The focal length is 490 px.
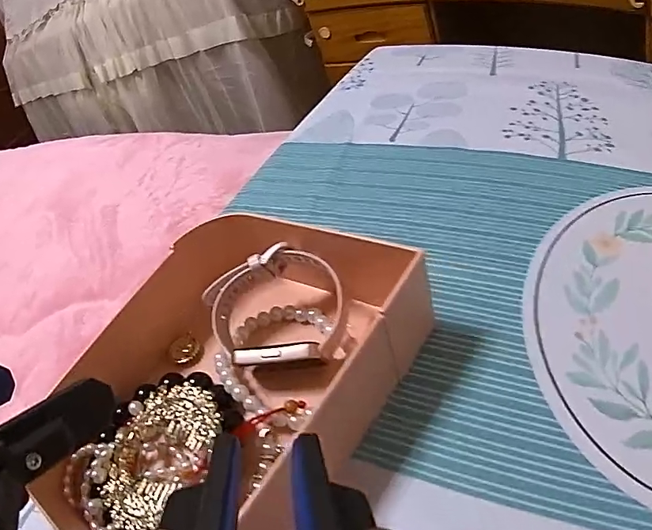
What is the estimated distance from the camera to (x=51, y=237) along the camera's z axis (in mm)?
695

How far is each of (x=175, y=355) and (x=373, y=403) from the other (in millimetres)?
118

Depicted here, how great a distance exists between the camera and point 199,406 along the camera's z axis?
19.7 cm

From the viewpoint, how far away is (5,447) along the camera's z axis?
0.324ft

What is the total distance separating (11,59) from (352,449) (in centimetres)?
233.1

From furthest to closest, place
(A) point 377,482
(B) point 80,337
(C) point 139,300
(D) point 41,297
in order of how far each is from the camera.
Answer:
1. (D) point 41,297
2. (B) point 80,337
3. (C) point 139,300
4. (A) point 377,482

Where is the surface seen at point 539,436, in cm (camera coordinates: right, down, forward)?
(8.9, 6.6, 17.5)

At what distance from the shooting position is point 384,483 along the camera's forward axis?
7.07 inches

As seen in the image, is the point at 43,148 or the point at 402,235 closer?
the point at 402,235

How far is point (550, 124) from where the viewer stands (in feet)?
1.074

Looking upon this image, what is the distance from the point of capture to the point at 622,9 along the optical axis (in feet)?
2.454

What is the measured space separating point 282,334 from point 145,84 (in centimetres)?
143.6

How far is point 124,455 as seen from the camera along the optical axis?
195 millimetres

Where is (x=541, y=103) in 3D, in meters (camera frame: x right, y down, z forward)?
(0.177, -0.134, 0.352)

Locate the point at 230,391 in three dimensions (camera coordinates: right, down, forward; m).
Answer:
(-0.043, 0.057, 0.210)

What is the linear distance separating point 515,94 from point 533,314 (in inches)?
9.19

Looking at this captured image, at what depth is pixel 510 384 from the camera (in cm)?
19.6

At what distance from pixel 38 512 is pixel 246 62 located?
1.229 m

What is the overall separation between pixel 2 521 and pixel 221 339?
154 mm

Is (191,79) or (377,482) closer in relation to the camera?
(377,482)

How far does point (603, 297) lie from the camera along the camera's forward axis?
0.213 metres

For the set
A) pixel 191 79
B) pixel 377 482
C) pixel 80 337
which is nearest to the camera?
pixel 377 482
